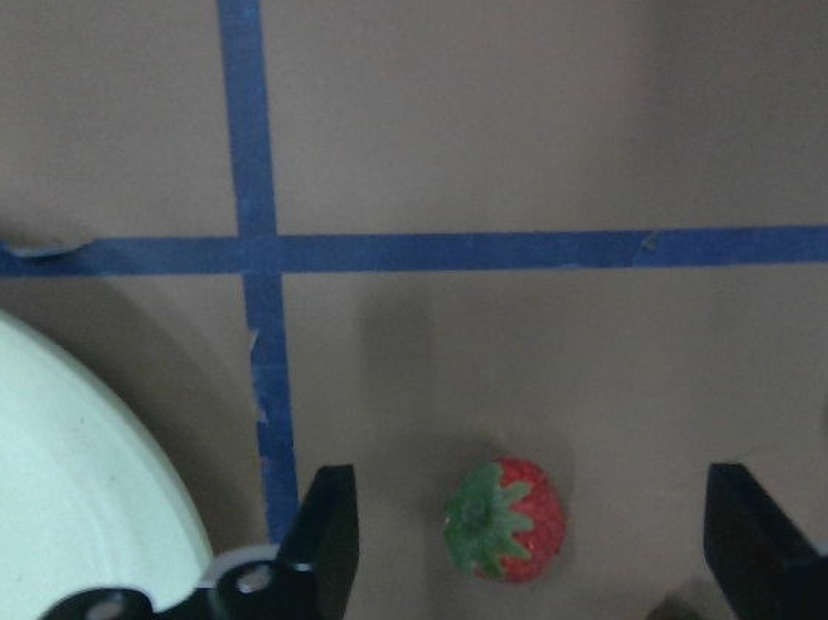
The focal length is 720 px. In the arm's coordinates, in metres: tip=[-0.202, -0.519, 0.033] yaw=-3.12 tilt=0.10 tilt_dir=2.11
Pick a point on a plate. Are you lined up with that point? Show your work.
Plate: at (86, 504)
Where the gripper would land: (516, 423)
Error right in the picture ≈ -0.115 m
Error up in the picture ≈ -0.017 m
Picture right, in the arm's axes = (cos(yaw), sin(yaw)) = (cos(-3.12), sin(-3.12)) = (-1.000, -0.022)
Picture up, in the arm's axes = (-sin(yaw), cos(yaw)) = (0.022, -1.000)
Move = error right × picture right + error up × picture up = -0.115 × (-1.000, -0.022) + (-0.017) × (0.022, -1.000) = (0.115, 0.020) m
Goal = tip + move = (-0.202, -0.519) + (0.115, 0.020) = (-0.087, -0.499) m
Distance to move = √(0.115² + 0.020²) = 0.117 m
Lined up (within 0.02 m)? 0.117 ≥ 0.02, so no
